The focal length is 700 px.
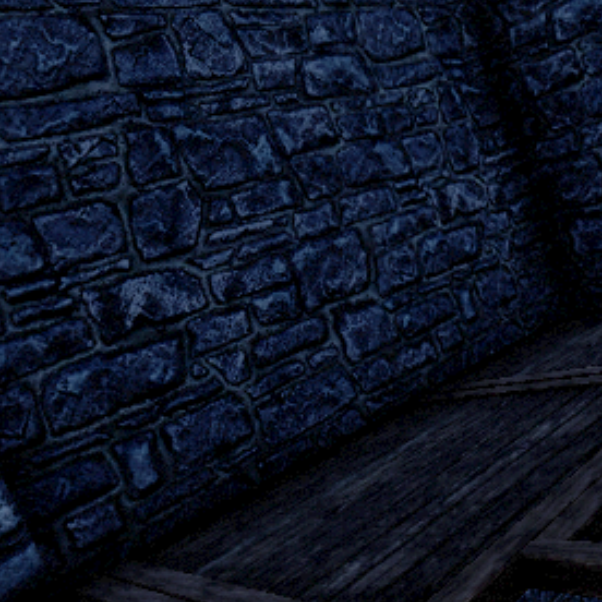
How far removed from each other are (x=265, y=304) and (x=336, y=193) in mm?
1307

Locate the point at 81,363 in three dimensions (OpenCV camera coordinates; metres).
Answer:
(-1.38, 0.39, 4.93)

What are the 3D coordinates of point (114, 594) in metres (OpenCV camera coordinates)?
(-0.98, 1.61, 4.20)

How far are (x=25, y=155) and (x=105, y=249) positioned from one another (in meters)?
0.79

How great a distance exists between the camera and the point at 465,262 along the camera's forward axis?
7.07 metres

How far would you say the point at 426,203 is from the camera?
6899 mm

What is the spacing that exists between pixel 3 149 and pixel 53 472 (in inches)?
82.4

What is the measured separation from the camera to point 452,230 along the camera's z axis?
23.1 ft

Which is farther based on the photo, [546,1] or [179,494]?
[546,1]

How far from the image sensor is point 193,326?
5.38 metres

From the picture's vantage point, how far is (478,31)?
305 inches

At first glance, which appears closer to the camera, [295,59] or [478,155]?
[295,59]

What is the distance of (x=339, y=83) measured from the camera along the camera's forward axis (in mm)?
6543

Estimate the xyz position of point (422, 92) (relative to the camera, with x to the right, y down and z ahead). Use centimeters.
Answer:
(130, -221, 715)

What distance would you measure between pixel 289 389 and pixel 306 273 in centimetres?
98

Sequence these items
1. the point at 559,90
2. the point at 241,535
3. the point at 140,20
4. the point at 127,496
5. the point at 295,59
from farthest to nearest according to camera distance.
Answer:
the point at 559,90
the point at 295,59
the point at 140,20
the point at 127,496
the point at 241,535

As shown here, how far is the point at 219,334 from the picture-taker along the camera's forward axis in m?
5.47

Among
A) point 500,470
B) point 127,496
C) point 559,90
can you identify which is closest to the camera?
point 500,470

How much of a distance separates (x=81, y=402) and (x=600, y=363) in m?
3.74

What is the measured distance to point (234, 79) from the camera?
593 cm

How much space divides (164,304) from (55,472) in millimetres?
1292

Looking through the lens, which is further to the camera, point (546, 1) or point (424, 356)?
point (546, 1)

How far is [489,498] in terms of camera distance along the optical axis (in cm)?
350
